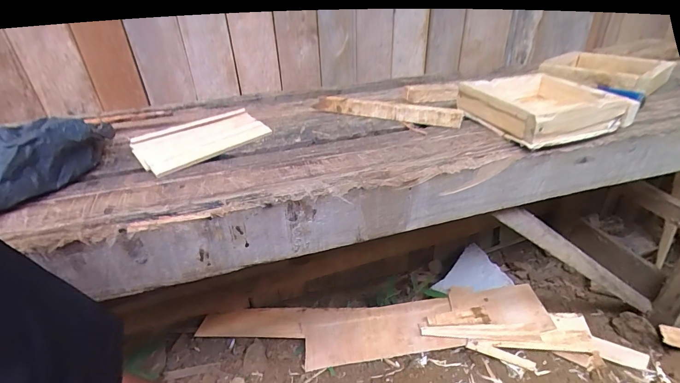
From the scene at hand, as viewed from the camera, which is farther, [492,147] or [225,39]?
[225,39]

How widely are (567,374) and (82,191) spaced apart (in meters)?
0.959

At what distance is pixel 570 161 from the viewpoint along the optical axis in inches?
17.00

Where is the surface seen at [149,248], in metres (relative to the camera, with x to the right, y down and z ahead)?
(-0.176, 0.053, 0.321)

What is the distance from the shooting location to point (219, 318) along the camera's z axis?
992mm

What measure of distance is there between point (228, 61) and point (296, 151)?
39.9 centimetres

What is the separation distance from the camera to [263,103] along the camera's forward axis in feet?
1.962

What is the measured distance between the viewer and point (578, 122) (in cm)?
39.0

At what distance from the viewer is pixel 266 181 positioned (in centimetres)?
35.9

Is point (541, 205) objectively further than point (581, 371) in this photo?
Yes

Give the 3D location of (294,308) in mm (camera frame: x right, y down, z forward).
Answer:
(-129, 331, 979)

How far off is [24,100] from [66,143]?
1.302 ft

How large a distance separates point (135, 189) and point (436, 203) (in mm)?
325

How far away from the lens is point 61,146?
0.348m

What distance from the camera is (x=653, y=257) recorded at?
1048 mm

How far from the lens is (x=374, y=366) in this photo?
0.843 meters

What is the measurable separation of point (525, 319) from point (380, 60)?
27.31 inches

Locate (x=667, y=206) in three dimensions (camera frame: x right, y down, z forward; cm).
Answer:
(70.2, 3.1, 74.4)

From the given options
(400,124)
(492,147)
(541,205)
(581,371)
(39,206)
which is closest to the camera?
(39,206)

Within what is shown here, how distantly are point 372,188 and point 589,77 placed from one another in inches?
16.17

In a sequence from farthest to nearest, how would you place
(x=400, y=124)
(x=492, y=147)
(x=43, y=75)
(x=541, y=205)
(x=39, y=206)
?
1. (x=541, y=205)
2. (x=43, y=75)
3. (x=400, y=124)
4. (x=492, y=147)
5. (x=39, y=206)

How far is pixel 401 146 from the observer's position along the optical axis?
420 mm
